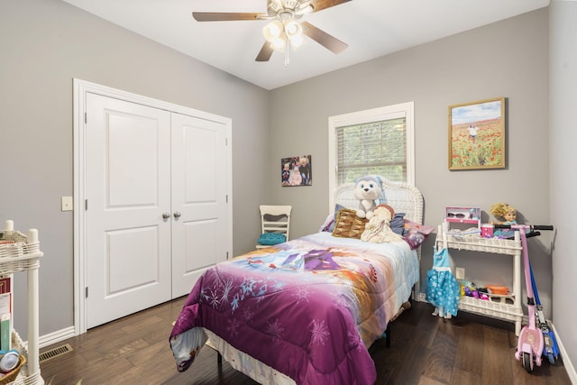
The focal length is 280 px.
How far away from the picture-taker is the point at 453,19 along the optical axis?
2613 millimetres

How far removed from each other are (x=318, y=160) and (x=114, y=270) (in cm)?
265

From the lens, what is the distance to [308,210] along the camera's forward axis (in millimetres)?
3955

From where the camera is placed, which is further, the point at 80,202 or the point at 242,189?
the point at 242,189

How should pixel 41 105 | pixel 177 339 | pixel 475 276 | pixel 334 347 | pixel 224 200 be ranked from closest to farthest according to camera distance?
pixel 334 347
pixel 177 339
pixel 41 105
pixel 475 276
pixel 224 200

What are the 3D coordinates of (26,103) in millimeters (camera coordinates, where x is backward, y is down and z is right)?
(-2141, -679, -1993)

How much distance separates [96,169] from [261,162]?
2.19 metres

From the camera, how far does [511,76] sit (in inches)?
101

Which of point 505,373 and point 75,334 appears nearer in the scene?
point 505,373

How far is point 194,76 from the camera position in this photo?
329 centimetres

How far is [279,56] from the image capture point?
3283 millimetres

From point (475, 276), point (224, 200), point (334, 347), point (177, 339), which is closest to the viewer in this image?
point (334, 347)

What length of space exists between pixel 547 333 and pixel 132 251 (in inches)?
136

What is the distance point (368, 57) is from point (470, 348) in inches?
120

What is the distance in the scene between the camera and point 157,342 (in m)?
2.25

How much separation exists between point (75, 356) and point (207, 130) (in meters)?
2.47

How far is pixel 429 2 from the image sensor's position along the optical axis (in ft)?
7.80

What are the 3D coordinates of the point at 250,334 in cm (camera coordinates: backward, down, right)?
(-156, 79, -21)

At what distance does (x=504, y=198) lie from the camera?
103 inches

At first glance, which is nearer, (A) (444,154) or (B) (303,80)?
(A) (444,154)

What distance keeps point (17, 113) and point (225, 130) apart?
1997 mm

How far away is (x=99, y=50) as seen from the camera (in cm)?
252

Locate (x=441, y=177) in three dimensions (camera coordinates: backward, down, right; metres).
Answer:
(-2.95, -0.16, 1.60)
